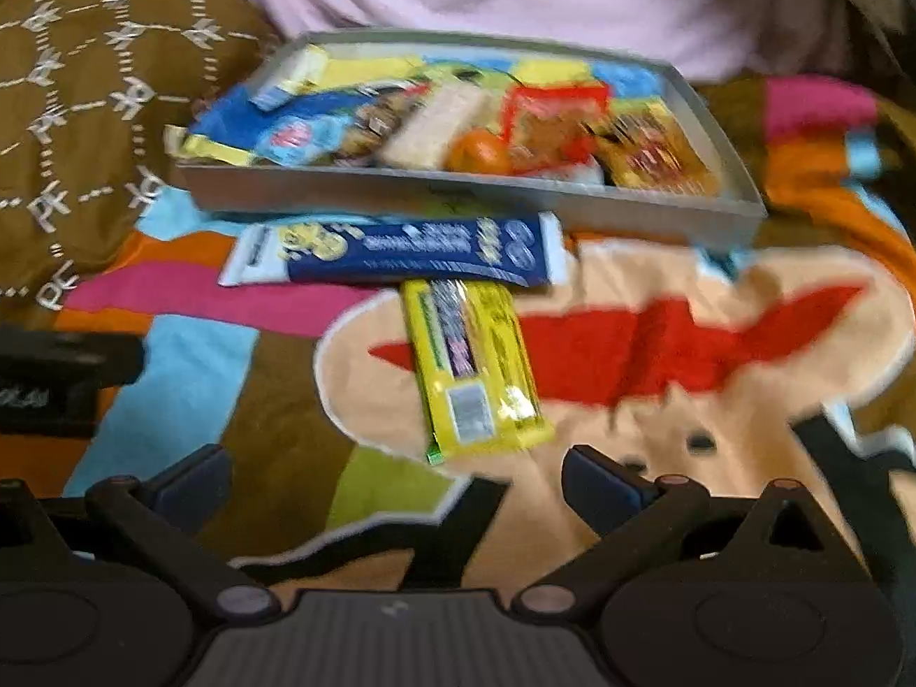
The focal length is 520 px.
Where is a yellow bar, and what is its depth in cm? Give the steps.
Location: (474, 370)
Endpoints: (460, 279), (491, 453)
Size in the image = √((491 - 460)² + (453 - 279)²) = 177 px
Physical size ≈ 8.4 cm
Distance = focal length × physical size / size in the image = 520 × 8.4 / 177 = 24.7 cm
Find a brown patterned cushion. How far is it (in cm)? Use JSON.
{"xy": [9, 105], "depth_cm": 29.9}
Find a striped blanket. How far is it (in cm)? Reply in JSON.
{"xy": [708, 398], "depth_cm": 21.4}
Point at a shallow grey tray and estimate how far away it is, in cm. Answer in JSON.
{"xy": [449, 192], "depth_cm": 26.6}
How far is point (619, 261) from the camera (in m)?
0.258
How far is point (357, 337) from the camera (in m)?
0.256
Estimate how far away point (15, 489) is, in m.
0.070
